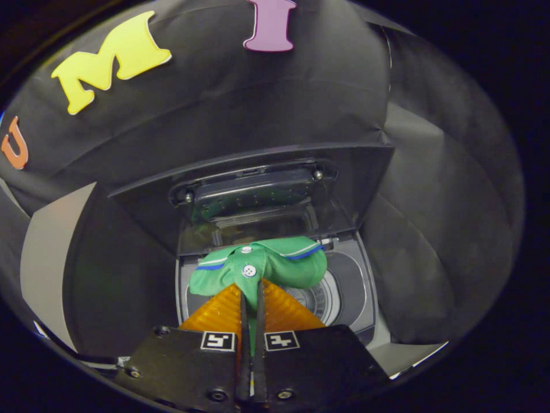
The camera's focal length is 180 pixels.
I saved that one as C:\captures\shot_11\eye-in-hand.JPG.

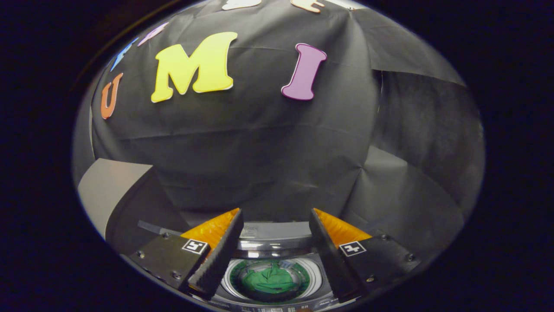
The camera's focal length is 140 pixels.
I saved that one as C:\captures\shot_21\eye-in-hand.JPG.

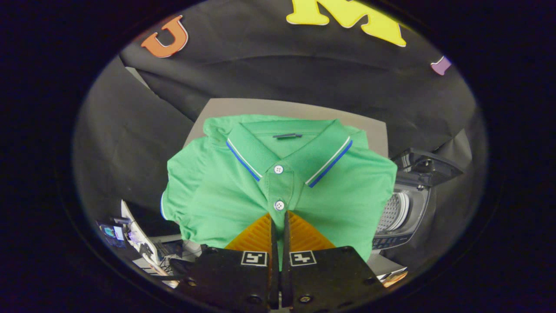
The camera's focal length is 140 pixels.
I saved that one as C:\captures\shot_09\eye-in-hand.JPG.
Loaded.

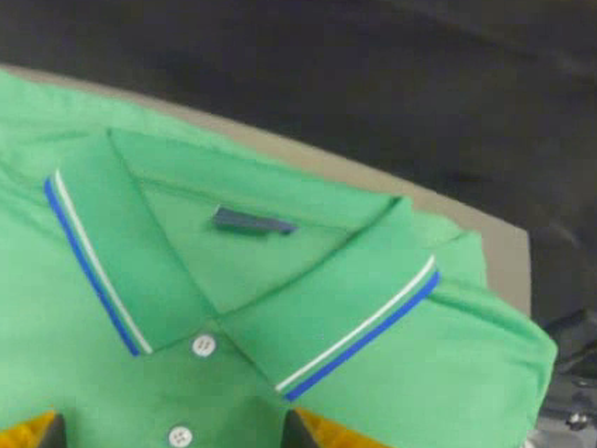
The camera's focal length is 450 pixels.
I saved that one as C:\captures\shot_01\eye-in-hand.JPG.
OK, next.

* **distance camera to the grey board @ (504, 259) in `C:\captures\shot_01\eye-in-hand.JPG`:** 10.2 inches.
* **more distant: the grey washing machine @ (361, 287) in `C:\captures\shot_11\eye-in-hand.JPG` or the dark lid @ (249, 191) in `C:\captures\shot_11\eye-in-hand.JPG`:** The grey washing machine.
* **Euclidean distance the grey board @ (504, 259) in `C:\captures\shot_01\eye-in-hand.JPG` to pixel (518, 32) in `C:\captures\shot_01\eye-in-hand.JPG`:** 15.6 inches.
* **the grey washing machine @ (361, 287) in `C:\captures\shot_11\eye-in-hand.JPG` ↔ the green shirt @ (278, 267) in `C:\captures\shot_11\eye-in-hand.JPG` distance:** 10.2 inches.
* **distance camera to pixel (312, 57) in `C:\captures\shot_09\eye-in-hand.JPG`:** 14.1 inches.
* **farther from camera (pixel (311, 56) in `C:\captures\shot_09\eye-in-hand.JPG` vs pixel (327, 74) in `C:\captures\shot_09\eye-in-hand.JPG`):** Pixel (327, 74) in `C:\captures\shot_09\eye-in-hand.JPG`.
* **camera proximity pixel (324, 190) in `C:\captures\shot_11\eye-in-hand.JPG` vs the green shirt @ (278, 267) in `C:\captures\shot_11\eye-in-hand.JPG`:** The green shirt @ (278, 267) in `C:\captures\shot_11\eye-in-hand.JPG`.
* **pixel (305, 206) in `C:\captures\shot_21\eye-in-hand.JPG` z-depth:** 31.1 inches.
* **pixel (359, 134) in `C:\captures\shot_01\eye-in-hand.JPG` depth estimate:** 28.6 inches.
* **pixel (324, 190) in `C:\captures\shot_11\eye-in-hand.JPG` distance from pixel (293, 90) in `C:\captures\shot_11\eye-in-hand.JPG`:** 17.1 inches.
